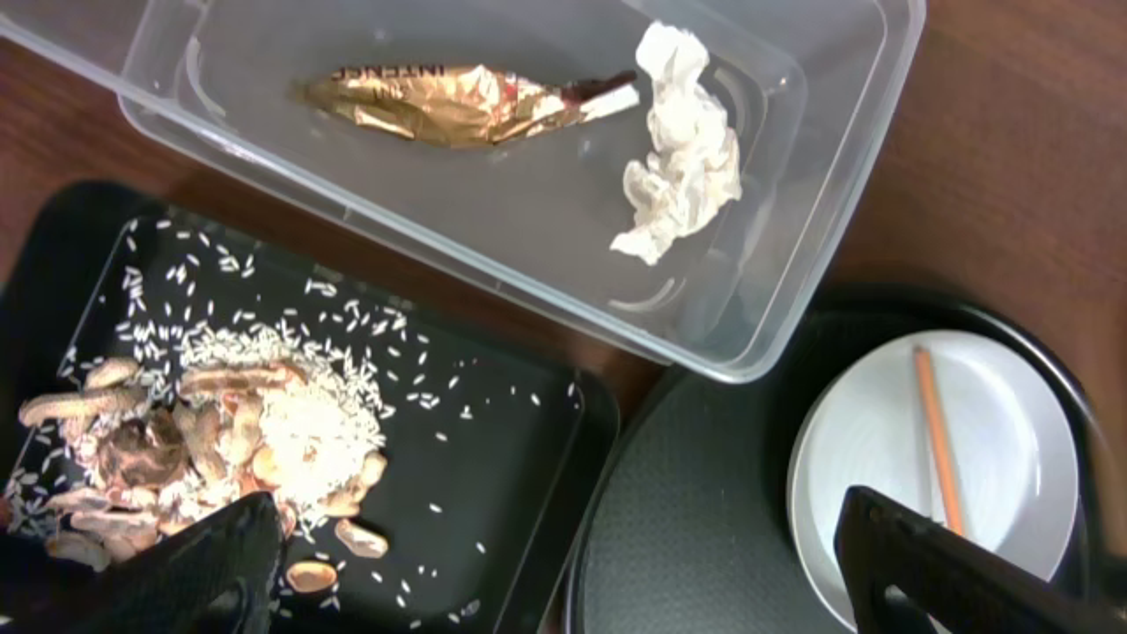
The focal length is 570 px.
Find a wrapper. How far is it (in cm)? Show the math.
Pixel: (451, 106)
Edge pixels: (316, 106), (633, 106)
Apparent size = 633 − 316 = 317 px
Real size ≈ 15.8 cm
Distance from the camera = focal length × real size ÷ apparent size = 570 × 15.8 ÷ 317 = 28.4 cm
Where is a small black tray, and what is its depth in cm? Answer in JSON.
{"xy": [511, 476], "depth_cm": 31.2}
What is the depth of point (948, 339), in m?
0.336
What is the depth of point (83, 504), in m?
0.274
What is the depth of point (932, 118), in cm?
35.5
